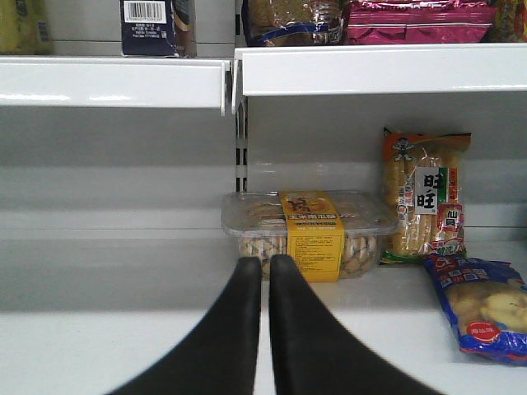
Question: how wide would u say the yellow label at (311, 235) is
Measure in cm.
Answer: 7.2

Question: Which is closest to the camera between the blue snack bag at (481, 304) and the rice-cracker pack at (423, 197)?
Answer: blue snack bag

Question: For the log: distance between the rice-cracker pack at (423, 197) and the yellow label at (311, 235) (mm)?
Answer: 198

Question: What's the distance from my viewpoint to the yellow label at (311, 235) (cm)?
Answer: 51.9

